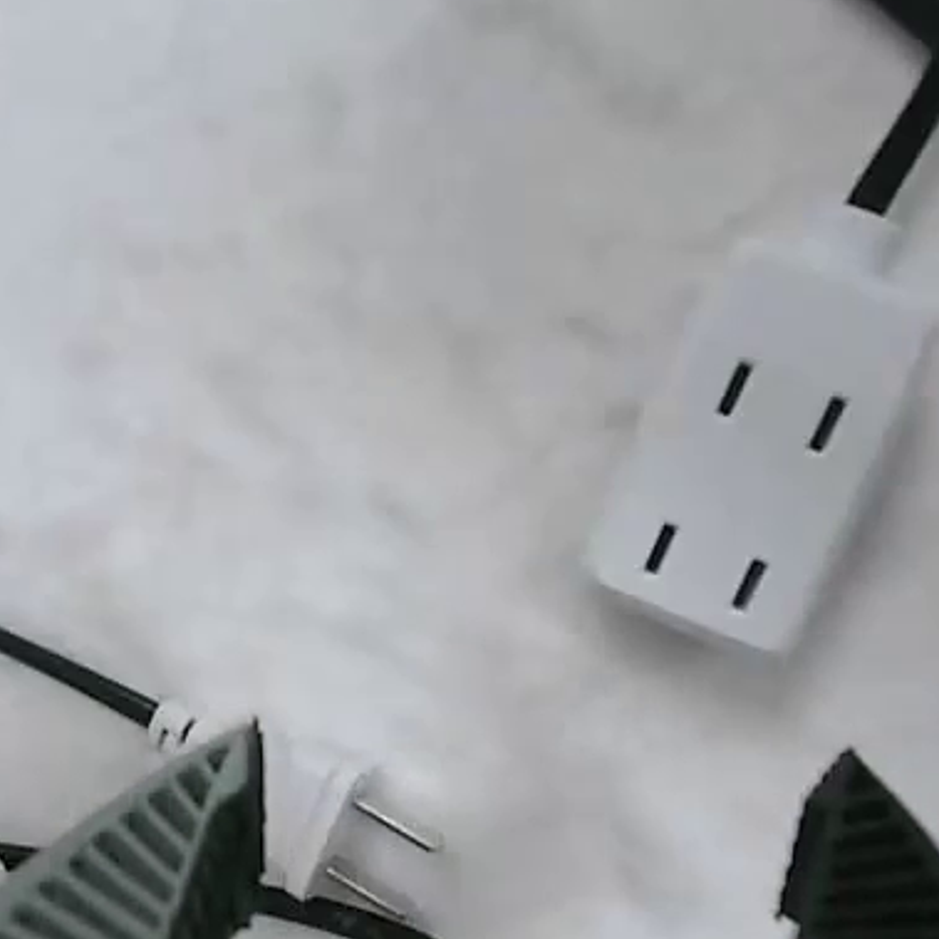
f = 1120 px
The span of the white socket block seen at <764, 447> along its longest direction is 2.0 inches.
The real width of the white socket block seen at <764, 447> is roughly 1.1 inches.
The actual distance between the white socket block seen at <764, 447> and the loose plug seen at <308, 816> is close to 3.6 inches.
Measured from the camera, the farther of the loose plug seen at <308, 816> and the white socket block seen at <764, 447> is the loose plug.
